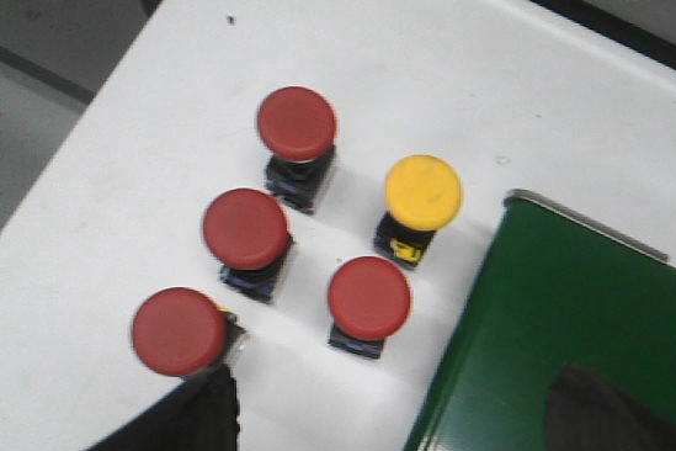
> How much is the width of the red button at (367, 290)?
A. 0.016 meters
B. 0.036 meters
B
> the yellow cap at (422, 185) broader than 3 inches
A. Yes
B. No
B
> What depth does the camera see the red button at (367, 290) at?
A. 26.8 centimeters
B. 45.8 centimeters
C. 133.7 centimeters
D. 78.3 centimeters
A
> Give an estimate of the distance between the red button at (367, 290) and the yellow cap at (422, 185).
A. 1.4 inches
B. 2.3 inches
B
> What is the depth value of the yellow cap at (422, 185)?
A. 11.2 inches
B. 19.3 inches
A
